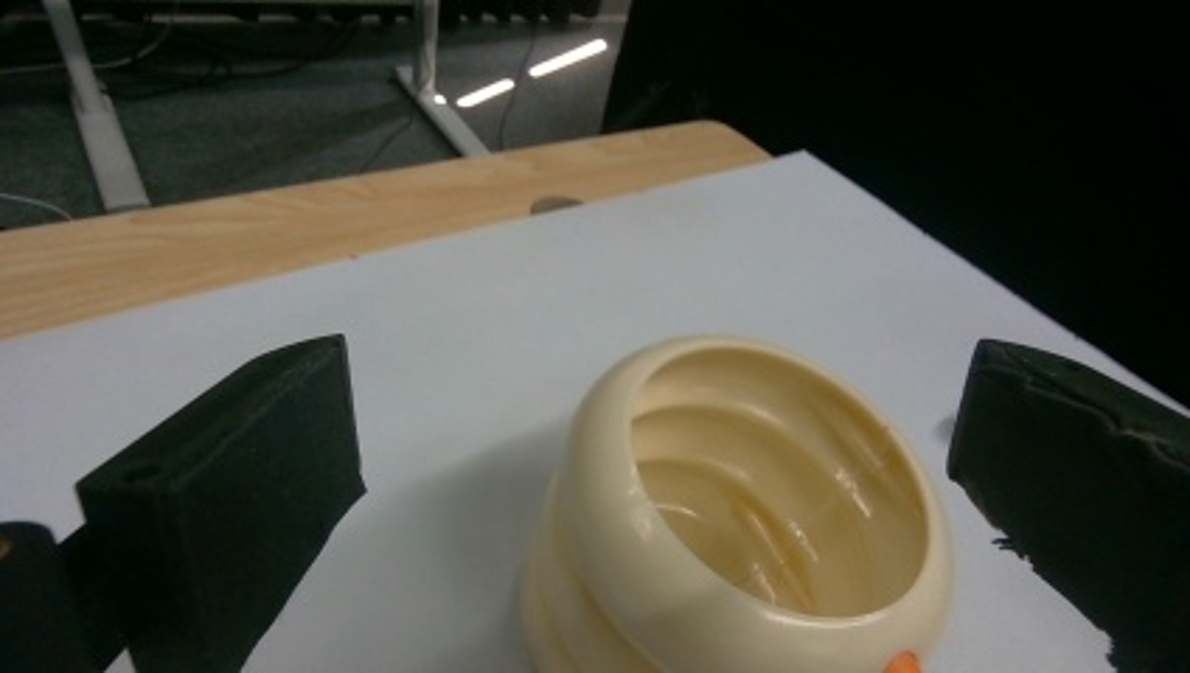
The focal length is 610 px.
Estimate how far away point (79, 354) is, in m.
0.24
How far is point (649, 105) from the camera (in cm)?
145.4
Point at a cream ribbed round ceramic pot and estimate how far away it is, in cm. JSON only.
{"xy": [742, 551], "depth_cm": 23.4}
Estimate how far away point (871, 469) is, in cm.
17.8
